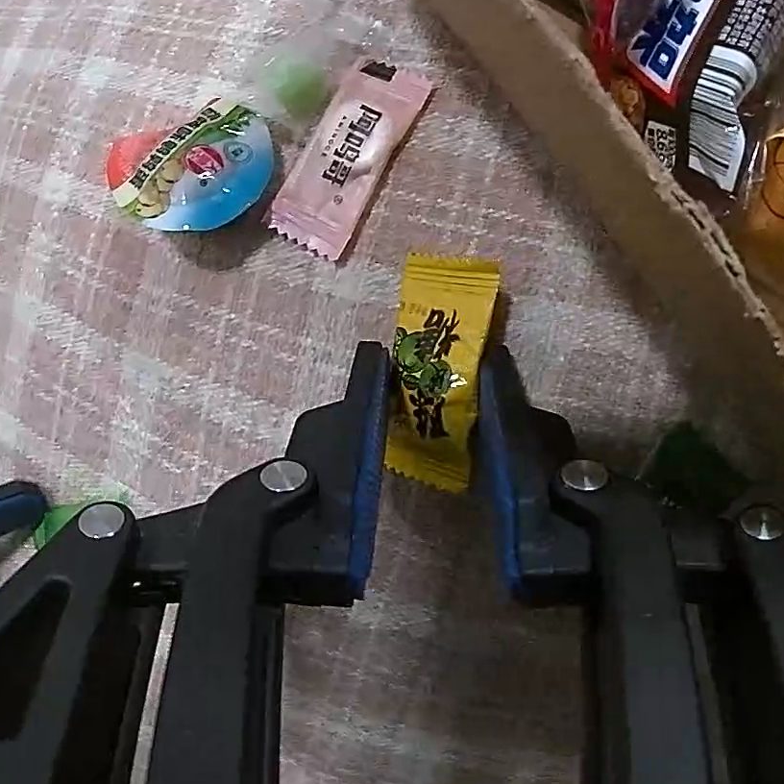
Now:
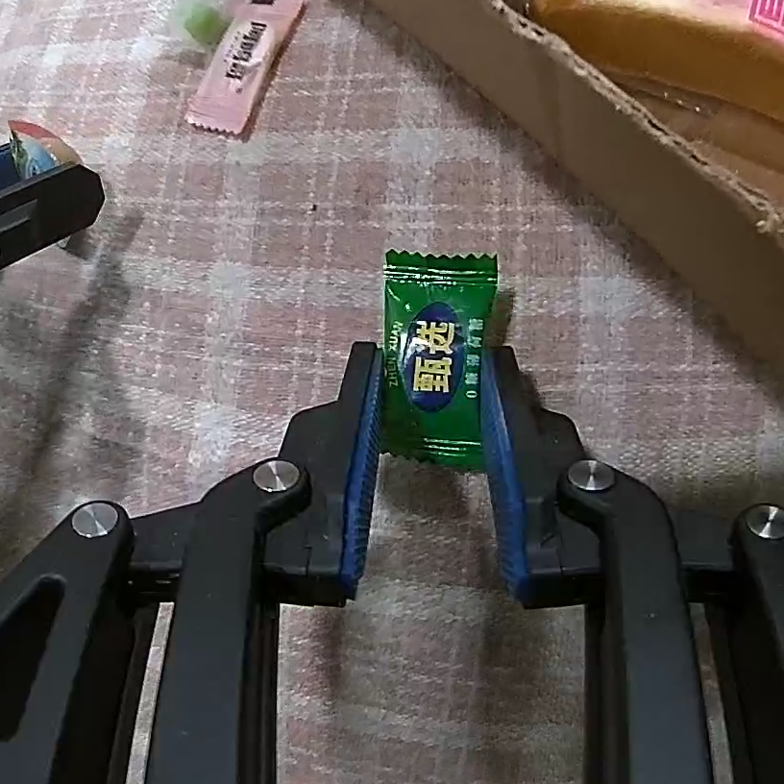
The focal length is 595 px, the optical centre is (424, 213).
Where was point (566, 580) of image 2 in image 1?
on the gripper
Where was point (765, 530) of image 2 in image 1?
on the gripper
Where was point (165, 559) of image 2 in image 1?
on the gripper
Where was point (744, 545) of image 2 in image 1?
on the gripper
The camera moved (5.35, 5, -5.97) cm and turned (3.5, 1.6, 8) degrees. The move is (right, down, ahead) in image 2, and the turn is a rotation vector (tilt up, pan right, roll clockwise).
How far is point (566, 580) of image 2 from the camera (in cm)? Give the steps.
Match in image 1: it moves with the camera, so can't triangulate
Depth: about 6.3 cm
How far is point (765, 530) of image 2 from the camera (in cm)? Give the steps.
Match in image 1: it moves with the camera, so can't triangulate
Depth: about 6.2 cm
